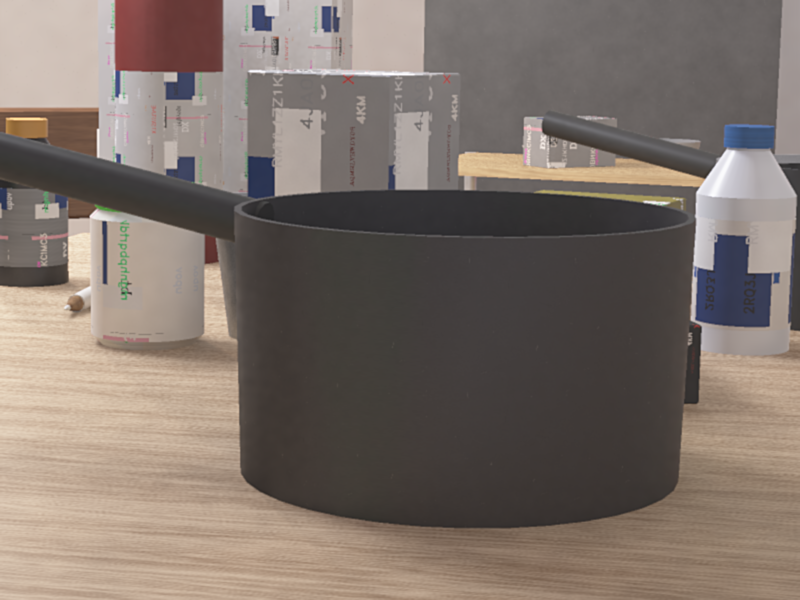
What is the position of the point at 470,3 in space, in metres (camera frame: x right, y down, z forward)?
(0.138, -0.580, 3.451)

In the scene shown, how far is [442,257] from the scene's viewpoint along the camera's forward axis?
672 mm

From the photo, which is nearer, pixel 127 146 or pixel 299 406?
pixel 299 406

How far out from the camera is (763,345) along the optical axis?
42.22 inches

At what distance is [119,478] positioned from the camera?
2.485ft

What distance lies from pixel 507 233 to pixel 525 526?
20.9 cm

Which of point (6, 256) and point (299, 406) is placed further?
point (6, 256)

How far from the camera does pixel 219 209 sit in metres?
0.80

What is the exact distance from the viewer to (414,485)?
690mm

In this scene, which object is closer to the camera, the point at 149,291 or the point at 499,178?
the point at 149,291

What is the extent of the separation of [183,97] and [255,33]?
11.3 cm

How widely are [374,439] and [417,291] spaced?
0.204 feet

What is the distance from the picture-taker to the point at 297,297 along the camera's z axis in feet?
2.30

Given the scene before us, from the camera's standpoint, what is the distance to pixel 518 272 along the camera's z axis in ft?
2.21

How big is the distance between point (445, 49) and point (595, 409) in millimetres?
2829

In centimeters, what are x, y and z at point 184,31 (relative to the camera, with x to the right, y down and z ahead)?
(-17.1, -21.3, 139.7)

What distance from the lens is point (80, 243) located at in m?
1.56
